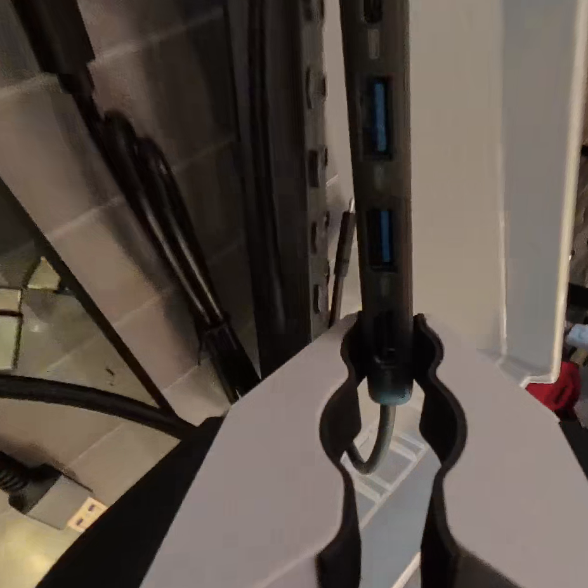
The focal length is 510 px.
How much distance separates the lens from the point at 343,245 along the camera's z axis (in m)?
0.227

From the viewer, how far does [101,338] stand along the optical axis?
18.9cm

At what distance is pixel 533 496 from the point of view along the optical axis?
0.227 feet

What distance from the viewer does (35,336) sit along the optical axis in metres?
0.175

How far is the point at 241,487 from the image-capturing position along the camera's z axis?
79 millimetres

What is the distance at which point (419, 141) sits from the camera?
19.9cm

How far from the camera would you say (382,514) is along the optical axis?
0.606 feet

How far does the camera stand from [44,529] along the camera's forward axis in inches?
7.52

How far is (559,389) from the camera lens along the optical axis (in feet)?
6.970
